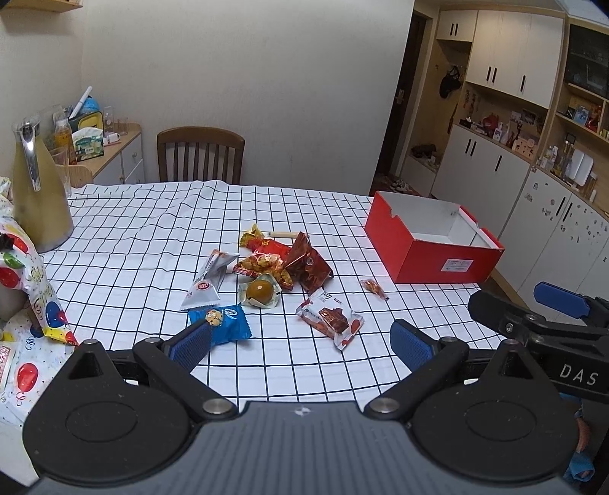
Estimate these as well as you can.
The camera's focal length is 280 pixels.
Pixel (424, 109) — depth? -> 2.810 m
Give me the range from the camera to pixel (396, 283). -> 0.561 m
what depth is pixel (477, 251) at -> 0.530 m
